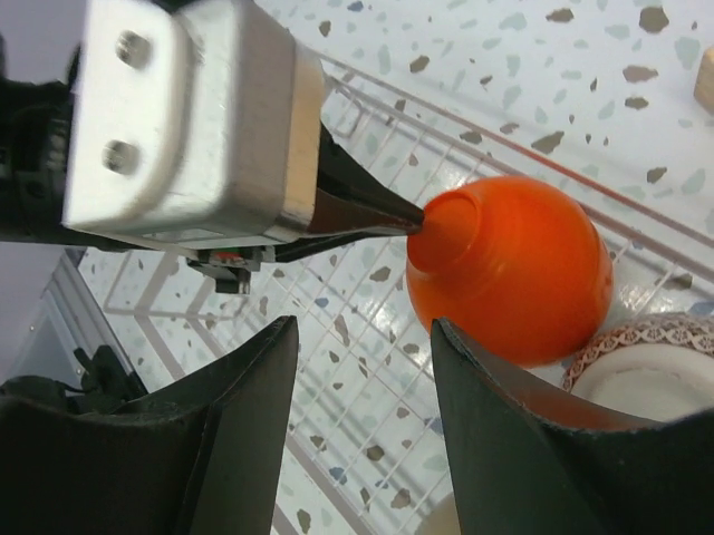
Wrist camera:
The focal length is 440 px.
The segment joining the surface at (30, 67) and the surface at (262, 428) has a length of 61.3 centimetres.
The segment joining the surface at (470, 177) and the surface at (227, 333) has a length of 29.3 centimetres.
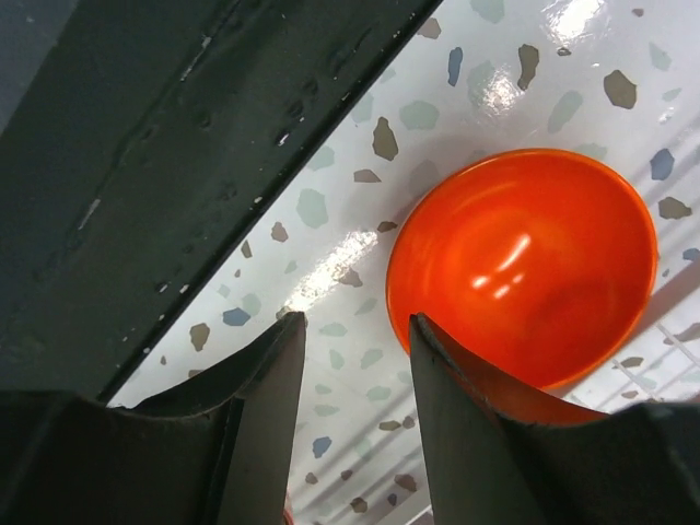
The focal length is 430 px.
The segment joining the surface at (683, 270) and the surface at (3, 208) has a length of 36.2 centimetres.
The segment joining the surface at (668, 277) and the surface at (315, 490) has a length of 26.0 centimetres.
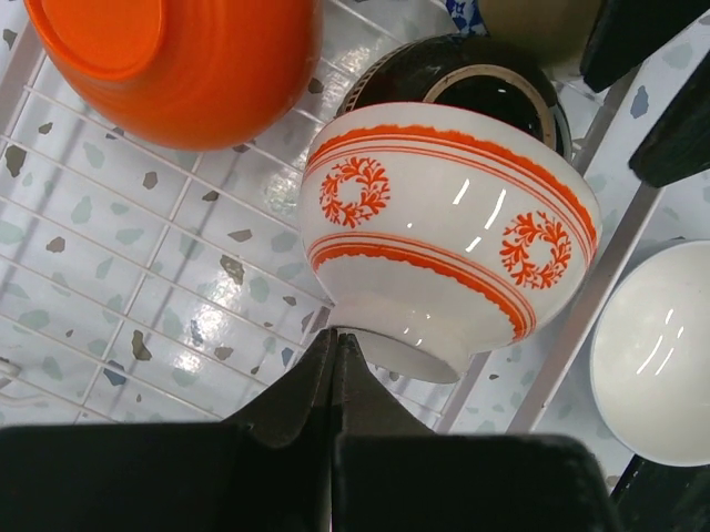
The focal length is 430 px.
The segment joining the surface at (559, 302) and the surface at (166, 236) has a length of 21.4 centimetres.
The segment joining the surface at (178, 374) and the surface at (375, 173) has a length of 20.4 centimetres.
